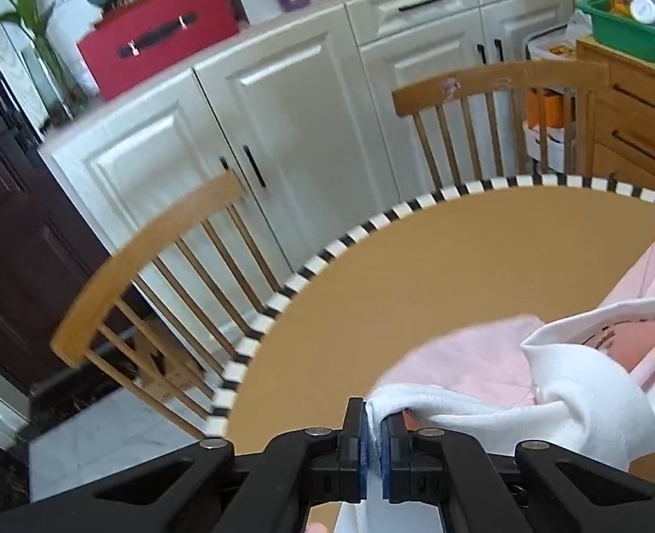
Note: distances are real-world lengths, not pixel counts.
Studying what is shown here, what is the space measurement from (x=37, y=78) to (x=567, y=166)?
165.8 centimetres

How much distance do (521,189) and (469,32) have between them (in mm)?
831

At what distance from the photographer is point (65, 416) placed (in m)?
1.961

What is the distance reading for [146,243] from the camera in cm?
89.1

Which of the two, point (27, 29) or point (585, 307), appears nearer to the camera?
point (585, 307)

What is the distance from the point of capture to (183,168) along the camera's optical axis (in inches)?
51.37

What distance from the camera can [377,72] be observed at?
1348 millimetres

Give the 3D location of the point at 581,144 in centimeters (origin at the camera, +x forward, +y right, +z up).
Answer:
(124.9, 74.7, 37.7)

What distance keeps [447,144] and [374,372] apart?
0.625 meters

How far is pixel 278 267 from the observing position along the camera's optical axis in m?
1.606

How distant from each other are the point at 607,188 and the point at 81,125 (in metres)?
1.243

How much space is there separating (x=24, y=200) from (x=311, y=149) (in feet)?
3.862

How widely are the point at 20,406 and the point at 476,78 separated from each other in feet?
7.777

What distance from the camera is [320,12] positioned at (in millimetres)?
1182

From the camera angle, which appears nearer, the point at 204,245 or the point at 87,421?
the point at 204,245

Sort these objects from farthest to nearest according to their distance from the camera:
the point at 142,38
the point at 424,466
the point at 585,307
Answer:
1. the point at 142,38
2. the point at 585,307
3. the point at 424,466

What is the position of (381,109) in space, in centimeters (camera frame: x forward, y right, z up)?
(142.4, 15.9, 48.8)

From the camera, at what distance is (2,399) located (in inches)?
72.61

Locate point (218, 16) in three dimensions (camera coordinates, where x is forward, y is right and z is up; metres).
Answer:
(1.127, -0.302, 0.665)

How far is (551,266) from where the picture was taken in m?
0.666

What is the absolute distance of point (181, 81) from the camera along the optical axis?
116.5cm

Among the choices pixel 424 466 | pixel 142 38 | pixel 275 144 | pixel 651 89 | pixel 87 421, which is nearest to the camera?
pixel 424 466
